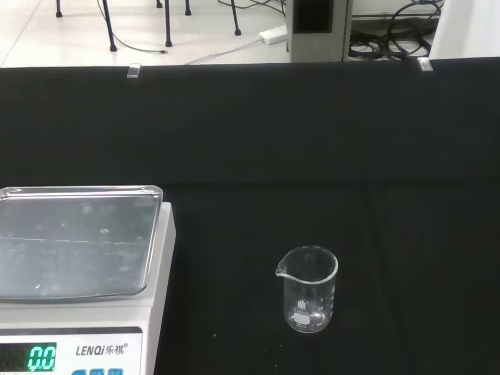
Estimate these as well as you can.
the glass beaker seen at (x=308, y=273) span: 9 cm
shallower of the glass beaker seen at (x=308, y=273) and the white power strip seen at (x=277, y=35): the glass beaker
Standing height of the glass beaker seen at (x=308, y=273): 7 cm
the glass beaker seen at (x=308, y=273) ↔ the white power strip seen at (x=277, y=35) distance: 242 cm
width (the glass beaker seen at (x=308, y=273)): 5 cm
